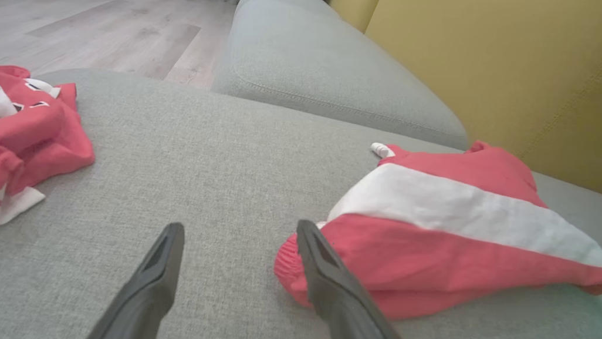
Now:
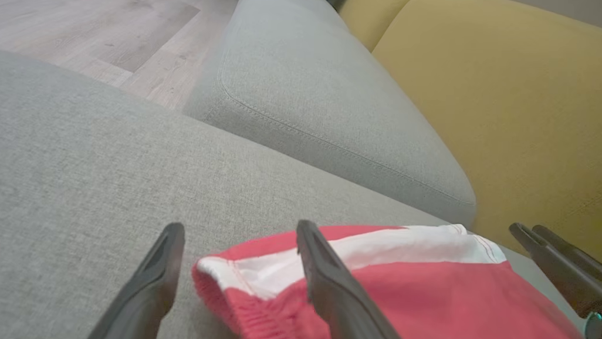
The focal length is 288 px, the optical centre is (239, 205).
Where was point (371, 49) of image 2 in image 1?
[363, 30]
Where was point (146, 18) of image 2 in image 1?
[157, 43]
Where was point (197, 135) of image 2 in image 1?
[227, 97]
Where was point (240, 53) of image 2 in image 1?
[246, 49]
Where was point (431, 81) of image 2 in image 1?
[419, 46]
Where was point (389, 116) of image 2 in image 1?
[377, 77]
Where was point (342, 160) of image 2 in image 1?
[340, 115]
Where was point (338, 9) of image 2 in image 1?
[328, 1]
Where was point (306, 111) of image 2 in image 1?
[304, 82]
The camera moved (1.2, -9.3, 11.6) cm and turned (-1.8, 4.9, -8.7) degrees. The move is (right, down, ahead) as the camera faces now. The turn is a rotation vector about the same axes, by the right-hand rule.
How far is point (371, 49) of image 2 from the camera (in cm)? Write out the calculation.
Match in image 1: (363, 30)
Lens distortion: small
Without the rotation = (363, 30) rotated by (1.8, -4.9, 8.7) degrees = (362, 43)
Shift in x = 362 − 371 = -9 px, too small to triangulate
Depth ≈ 129.9 cm
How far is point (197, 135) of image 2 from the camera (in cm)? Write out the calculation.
Match in image 1: (227, 97)
Lens distortion: small
Without the rotation = (227, 97) rotated by (1.8, -4.9, 8.7) degrees = (219, 84)
Shift in y = 84 − 135 = -51 px
Pixels from centre = 84 − 205 = -121 px
Depth = (focal length × move down − pixels from centre × move ahead) ÷ shift = (288 × (-9.3) − (-121) × 11.6) ÷ (-51) = (-2678.4 − (-1403.6)) ÷ (-51) = -1274.8 ÷ (-51) = 25.0 cm
